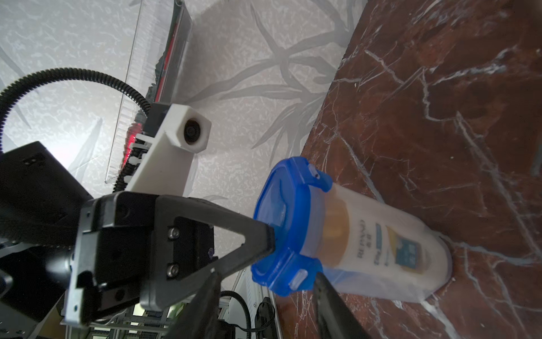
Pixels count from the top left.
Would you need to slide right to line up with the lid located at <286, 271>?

Yes.

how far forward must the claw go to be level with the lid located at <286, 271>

Around 1.1 centimeters.

